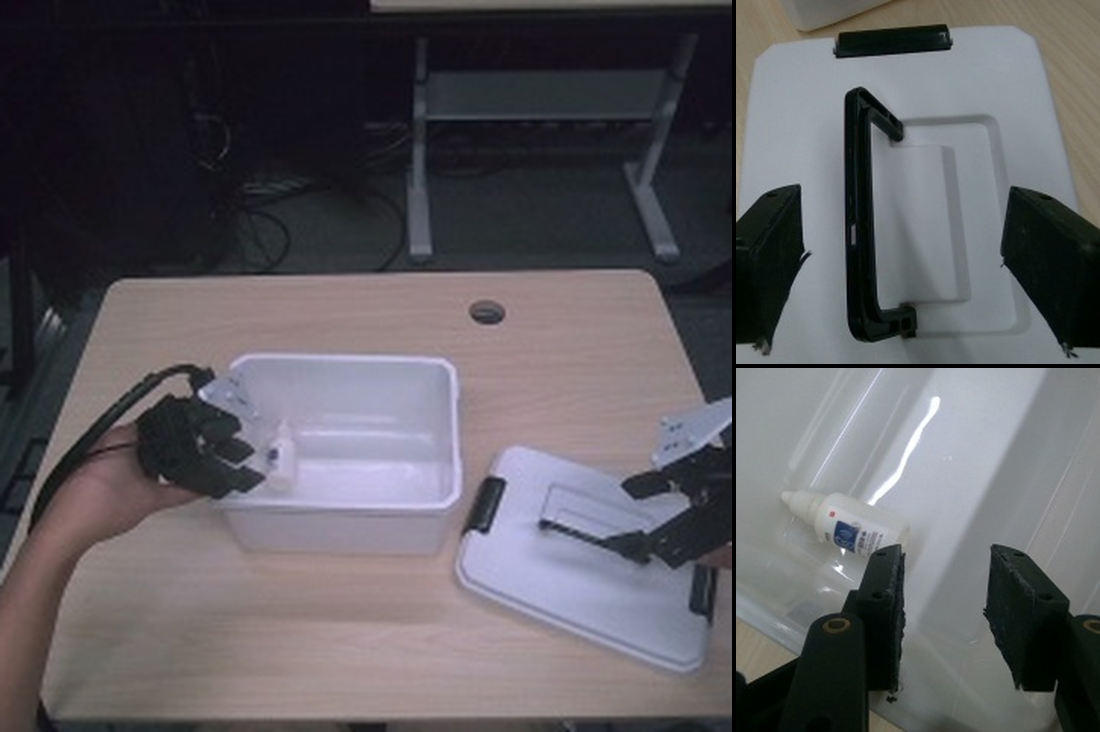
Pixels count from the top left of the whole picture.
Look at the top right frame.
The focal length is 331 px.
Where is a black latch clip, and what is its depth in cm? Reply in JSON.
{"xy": [893, 40], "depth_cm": 19.8}
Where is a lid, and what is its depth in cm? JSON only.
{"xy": [1005, 91], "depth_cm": 18.4}
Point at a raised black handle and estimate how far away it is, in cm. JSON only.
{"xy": [856, 212], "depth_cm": 12.6}
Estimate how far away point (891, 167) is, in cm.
17.7
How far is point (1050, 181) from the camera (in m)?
0.17
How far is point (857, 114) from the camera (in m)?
0.14
